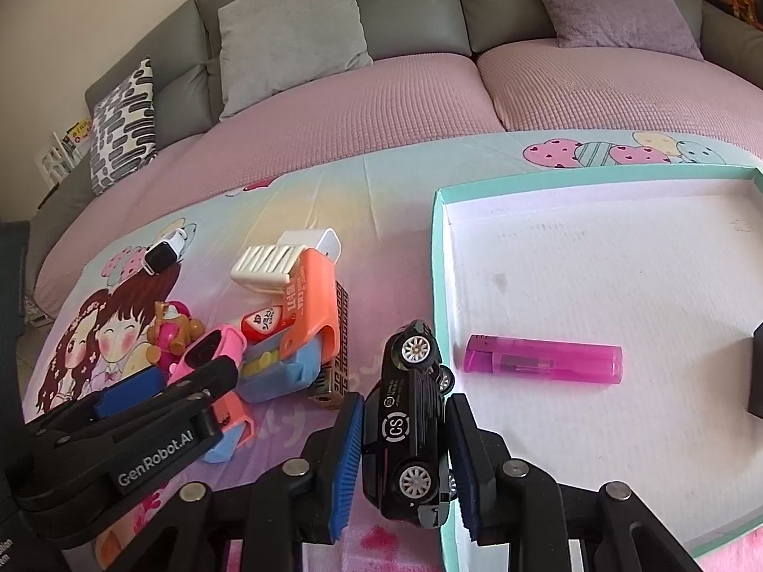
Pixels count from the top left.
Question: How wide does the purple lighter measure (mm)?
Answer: 18 mm

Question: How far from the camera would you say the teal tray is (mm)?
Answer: 198 mm

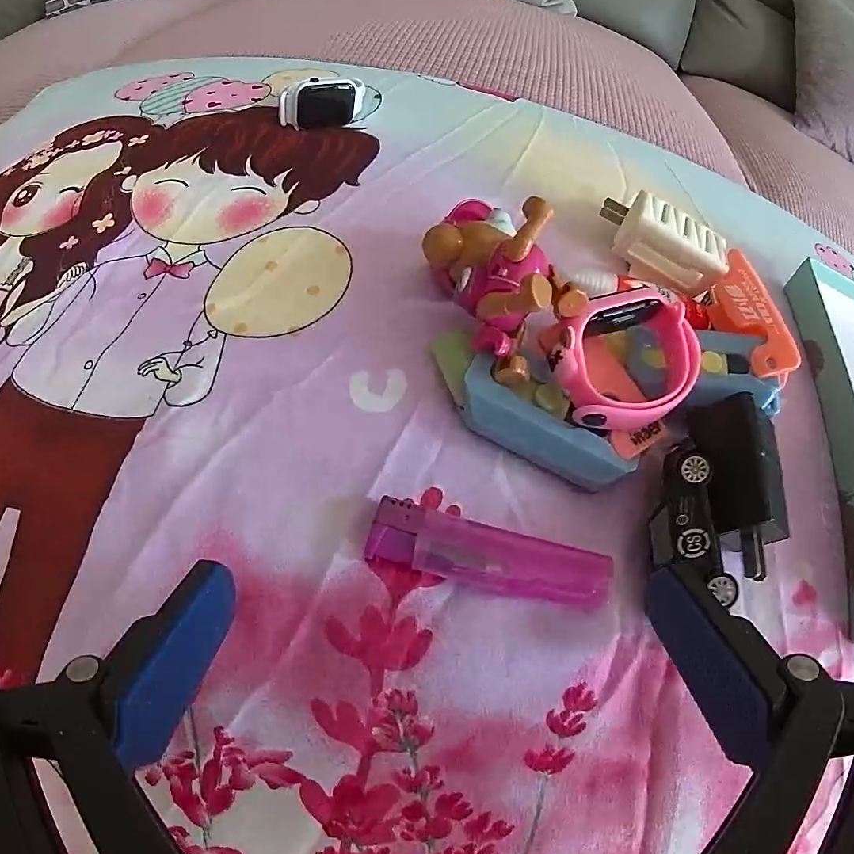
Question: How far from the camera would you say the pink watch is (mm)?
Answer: 188 mm

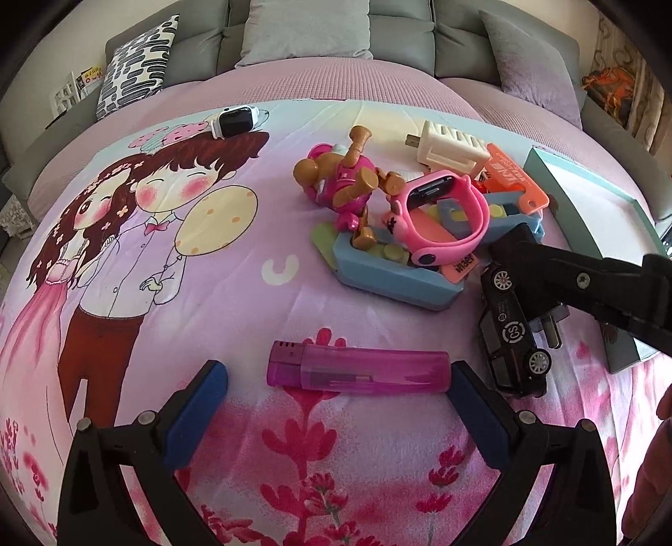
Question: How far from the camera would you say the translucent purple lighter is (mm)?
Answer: 101 mm

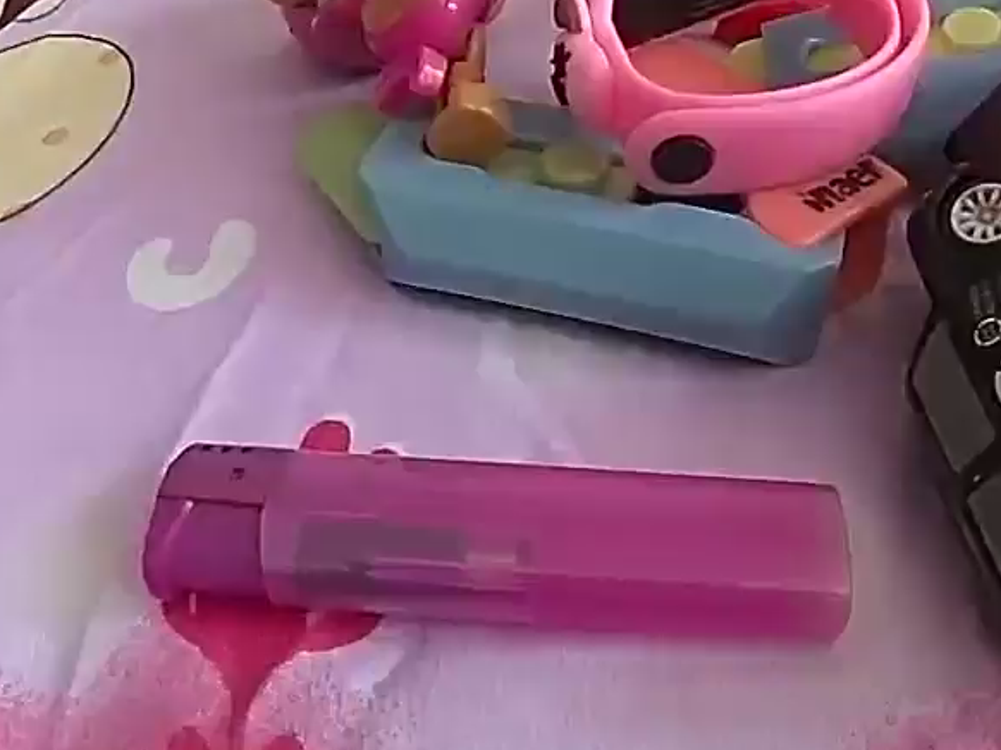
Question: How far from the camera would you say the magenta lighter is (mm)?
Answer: 115 mm

